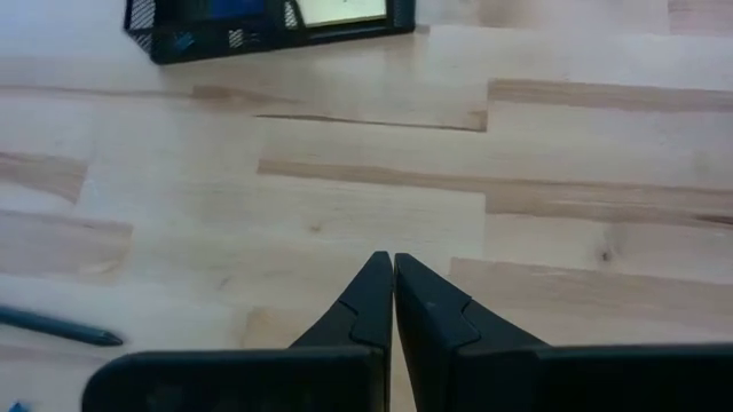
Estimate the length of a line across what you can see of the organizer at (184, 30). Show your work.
True size: about 20.5 cm
Opposite edges: (126, 32), (407, 32)
Apparent size = 407 - 126 = 281 px
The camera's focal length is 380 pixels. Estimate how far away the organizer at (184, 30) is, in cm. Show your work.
Depth = focal length * true size / apparent size = 380 * 20.5 / 281 = 27.7 cm
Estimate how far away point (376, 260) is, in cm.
9.7
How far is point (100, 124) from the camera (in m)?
0.284
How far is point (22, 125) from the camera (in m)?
0.289
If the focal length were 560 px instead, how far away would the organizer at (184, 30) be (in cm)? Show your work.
Depth = focal length * true size / apparent size = 560 * 20.5 / 281 = 40.9 cm
